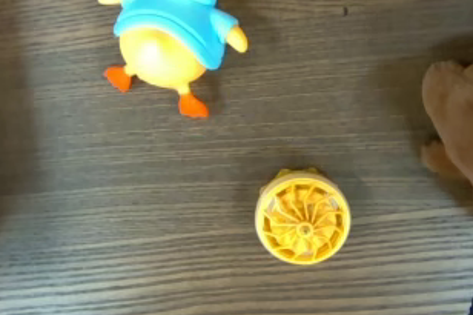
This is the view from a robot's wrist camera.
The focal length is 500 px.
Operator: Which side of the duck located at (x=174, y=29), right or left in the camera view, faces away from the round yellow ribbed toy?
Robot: Left
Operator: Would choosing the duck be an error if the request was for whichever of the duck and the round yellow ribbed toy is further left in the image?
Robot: No
